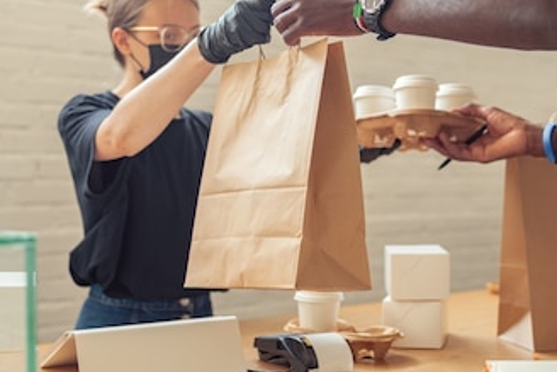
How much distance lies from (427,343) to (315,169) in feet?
1.77

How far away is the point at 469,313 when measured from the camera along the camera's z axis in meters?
2.02

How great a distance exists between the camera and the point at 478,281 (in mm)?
4116

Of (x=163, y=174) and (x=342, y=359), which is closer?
(x=342, y=359)

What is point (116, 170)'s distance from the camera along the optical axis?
187cm

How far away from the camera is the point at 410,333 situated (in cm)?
162

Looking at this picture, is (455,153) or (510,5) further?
(455,153)

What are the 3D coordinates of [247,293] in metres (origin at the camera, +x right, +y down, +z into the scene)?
(-0.12, 0.42, 3.40)

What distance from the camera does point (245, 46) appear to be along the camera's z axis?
4.83 feet

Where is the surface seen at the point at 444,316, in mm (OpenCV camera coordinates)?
(316, 250, 1645)

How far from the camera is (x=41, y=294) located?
300 cm

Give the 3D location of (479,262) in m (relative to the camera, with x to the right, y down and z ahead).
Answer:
(0.97, 0.37, 4.12)

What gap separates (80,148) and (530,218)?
92cm

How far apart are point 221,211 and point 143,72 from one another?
0.81 meters

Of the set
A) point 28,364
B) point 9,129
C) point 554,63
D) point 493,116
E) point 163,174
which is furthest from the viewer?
point 554,63

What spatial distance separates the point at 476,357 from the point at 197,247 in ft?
1.79

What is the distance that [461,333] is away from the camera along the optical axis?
5.75 ft

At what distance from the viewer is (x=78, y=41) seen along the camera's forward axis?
10.1 feet

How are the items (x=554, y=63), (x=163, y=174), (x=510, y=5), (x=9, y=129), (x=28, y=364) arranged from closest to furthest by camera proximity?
(x=28, y=364) < (x=510, y=5) < (x=163, y=174) < (x=9, y=129) < (x=554, y=63)

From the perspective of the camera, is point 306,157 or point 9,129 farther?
point 9,129

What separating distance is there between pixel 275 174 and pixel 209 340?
0.31 meters

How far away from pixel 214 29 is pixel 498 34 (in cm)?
58

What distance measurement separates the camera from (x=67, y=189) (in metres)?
3.06
